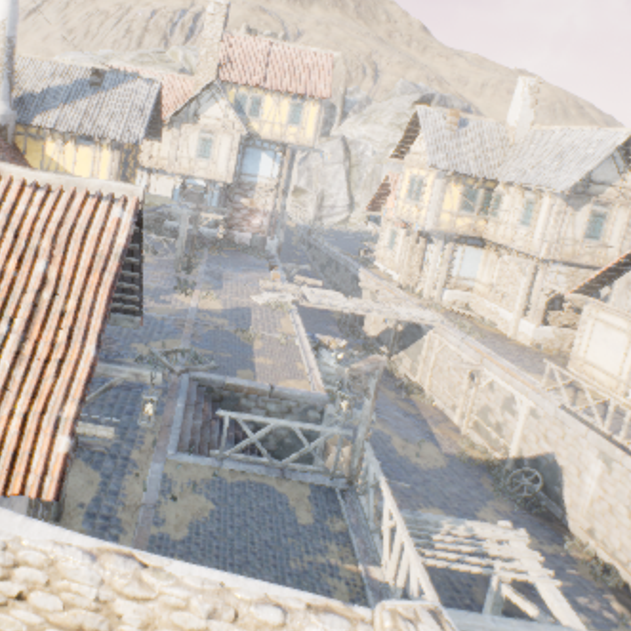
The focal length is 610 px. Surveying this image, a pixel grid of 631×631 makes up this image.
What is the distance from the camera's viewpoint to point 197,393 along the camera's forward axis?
57.6 ft

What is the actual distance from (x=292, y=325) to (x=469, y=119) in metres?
15.9

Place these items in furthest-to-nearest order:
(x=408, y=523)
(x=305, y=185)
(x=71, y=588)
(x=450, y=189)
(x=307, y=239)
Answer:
(x=305, y=185) → (x=307, y=239) → (x=450, y=189) → (x=408, y=523) → (x=71, y=588)

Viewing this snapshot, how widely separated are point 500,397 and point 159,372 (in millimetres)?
18028

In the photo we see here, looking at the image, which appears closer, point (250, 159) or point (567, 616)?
point (567, 616)

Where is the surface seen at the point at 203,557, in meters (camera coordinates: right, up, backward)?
(-1.98, -4.01, -10.84)

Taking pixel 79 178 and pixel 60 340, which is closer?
pixel 60 340

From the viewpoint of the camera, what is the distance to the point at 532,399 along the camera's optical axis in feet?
77.0

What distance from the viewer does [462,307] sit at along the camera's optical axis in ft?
109

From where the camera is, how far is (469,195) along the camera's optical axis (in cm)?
3147

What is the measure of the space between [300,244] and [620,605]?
115ft

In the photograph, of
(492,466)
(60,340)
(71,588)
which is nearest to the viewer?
(71,588)

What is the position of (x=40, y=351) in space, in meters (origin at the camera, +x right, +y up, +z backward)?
(-3.37, -0.43, -7.19)

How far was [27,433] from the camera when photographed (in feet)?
22.1

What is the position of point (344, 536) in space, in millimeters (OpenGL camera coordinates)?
(427, -4068, -12479)

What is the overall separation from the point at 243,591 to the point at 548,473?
18.9 metres

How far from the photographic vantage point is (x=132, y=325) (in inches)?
469

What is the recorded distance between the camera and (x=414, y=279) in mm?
35800

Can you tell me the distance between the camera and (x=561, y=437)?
22.3 metres

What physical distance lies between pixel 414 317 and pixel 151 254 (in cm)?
1357

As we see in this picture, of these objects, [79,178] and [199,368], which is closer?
[79,178]

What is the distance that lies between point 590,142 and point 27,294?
1062 inches

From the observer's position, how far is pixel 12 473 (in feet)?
21.4
